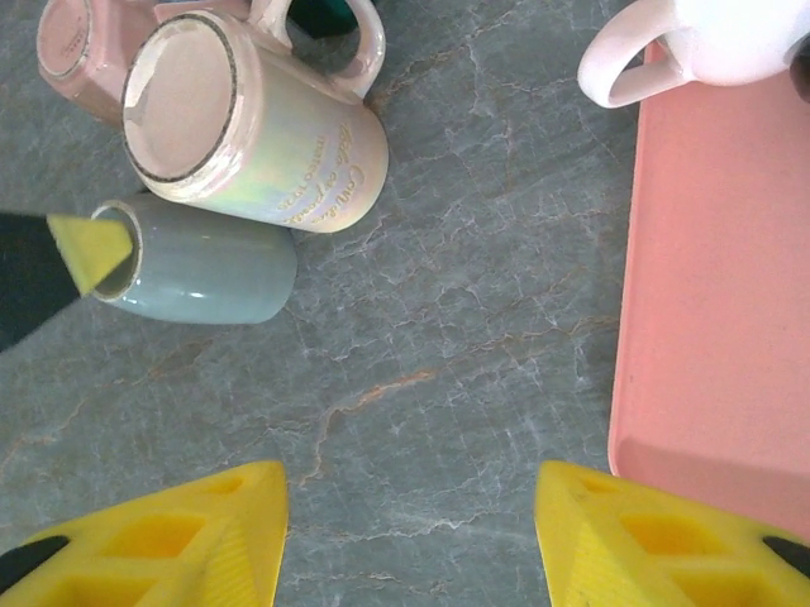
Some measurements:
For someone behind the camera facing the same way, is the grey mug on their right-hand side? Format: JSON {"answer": "no"}
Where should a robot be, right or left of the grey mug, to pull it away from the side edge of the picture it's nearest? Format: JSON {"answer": "right"}
